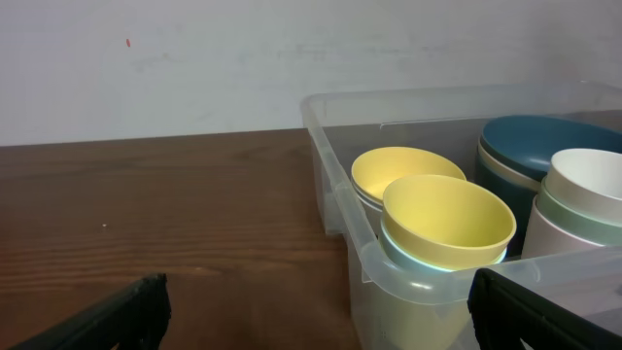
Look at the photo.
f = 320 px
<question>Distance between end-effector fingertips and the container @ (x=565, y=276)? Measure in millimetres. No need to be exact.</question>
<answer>134</answer>
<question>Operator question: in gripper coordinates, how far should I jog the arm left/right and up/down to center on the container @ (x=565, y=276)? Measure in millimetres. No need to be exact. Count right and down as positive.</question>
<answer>[122, 37]</answer>
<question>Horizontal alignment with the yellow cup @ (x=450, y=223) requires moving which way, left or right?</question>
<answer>right</answer>
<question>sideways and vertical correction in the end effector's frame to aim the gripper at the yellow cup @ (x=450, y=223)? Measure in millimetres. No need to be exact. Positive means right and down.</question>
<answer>[96, 53]</answer>
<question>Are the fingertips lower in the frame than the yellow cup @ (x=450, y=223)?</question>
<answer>yes</answer>
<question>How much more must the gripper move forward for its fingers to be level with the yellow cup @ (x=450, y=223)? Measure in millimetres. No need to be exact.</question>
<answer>112</answer>
